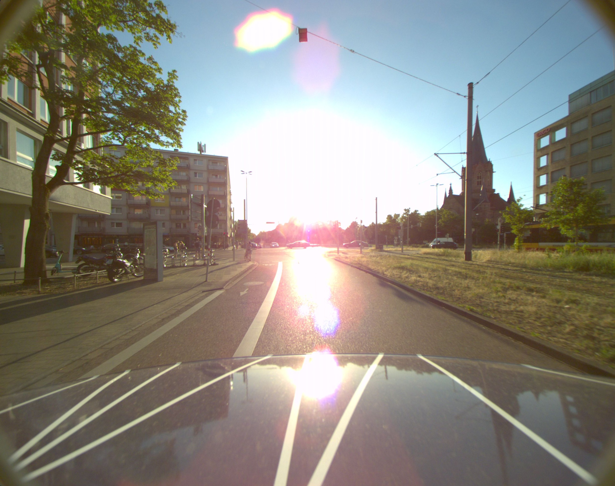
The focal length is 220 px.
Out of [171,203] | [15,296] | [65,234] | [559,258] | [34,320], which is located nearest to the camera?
[34,320]

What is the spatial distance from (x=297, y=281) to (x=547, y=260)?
14.1 meters

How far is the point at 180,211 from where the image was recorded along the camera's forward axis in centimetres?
4804

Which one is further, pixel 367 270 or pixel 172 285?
pixel 367 270

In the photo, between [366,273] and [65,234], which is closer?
[366,273]

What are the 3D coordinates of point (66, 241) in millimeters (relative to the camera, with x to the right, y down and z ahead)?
(-19721, -274, 17552)

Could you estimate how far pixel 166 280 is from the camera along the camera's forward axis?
9.42 metres

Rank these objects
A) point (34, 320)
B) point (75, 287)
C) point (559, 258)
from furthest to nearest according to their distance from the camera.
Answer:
point (559, 258) > point (75, 287) > point (34, 320)

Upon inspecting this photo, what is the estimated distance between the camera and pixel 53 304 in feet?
19.1

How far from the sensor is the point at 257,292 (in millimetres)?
7261

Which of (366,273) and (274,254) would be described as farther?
(274,254)

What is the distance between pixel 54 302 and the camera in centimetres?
607

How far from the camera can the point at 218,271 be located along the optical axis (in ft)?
38.1

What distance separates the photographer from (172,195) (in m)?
47.1

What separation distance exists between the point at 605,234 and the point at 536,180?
2904 centimetres

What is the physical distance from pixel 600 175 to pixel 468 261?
3904 centimetres

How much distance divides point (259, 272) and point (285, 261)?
529 centimetres

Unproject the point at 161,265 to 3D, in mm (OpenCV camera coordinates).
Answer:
(-5671, 789, 8311)

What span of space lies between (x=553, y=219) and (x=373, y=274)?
11415mm

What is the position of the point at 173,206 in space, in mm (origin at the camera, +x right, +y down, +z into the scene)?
(-28480, -8158, 45466)

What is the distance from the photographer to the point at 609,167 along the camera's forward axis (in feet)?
102

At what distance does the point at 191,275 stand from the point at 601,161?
2174 inches

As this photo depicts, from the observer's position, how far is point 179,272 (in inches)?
465
